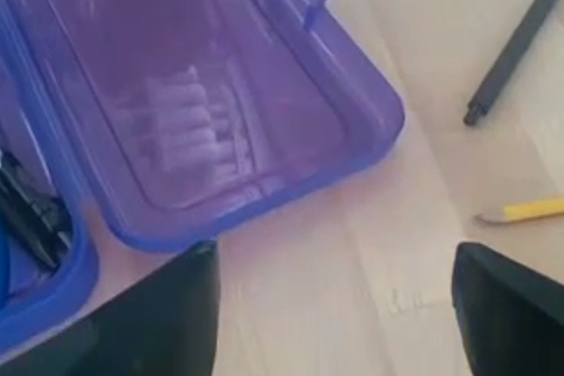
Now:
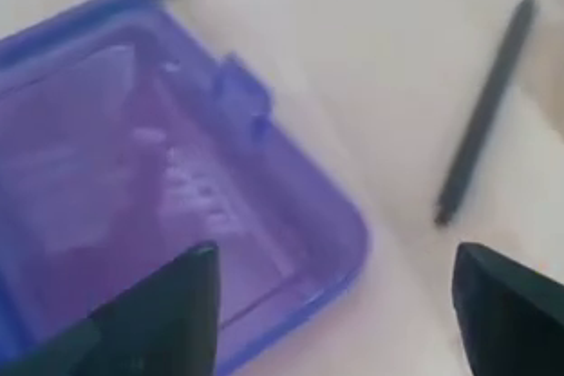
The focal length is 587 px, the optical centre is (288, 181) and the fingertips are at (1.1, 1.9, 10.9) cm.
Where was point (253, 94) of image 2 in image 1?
out of view
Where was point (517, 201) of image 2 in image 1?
[543, 116]
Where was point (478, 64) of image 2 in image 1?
out of view
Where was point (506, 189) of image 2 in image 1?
[533, 104]
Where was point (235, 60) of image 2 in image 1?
out of view
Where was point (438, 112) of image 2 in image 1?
[479, 30]
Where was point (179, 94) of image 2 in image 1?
out of view
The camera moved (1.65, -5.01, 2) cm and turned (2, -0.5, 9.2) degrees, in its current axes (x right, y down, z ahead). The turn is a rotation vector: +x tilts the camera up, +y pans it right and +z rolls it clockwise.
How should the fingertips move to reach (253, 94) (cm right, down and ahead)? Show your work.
Same point in image 1: out of view, so can't triangulate
Depth by eye ≈ 29.7 cm
Right of the camera = (x − centre x) × depth / focal length = (253 − 288) × 29.7 / 587 = -1.8 cm
Down from the camera = (y − centre y) × depth / focal length = (94 − 181) × 29.7 / 587 = -4.4 cm
From the fingertips = (right, down, depth) − fingertips = (-1.8, -4.4, 29.7) − (1.1, 1.9, 10.9) = (-2.9, -6.3, 18.8) cm
Is that point where the fingertips would close? no
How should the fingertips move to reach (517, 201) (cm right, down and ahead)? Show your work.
Same point in image 1: (543, 116)
Lens distortion: small
With the camera's turn undone = (543, 116) rotated by (-2, 0.5, -9.2) degrees = (536, 96)
Parallax in y = 96 − 201 = -105 px
Pixels from centre = 96 − 181 = -85 px
Depth = (focal length × move down − pixels from centre × move ahead) / parallax = (587 × (-5.01) − (-85) × 2) / (-105) = (-2940.87 − (-170)) / (-105) = -2770.87 / (-105) = 26.4 cm
Right of the camera = (x − centre x) × depth / focal length = (517 − 288) × 26.4 / 587 = 10.3 cm
Down from the camera = (y − centre y) × depth / focal length = (201 − 181) × 26.4 / 587 = 0.9 cm
From the fingertips = (right, down, depth) − fingertips = (10.3, 0.9, 26.4) − (1.1, 1.9, 10.9) = (9.2, -1.0, 15.5) cm
Is that point where the fingertips would close? no
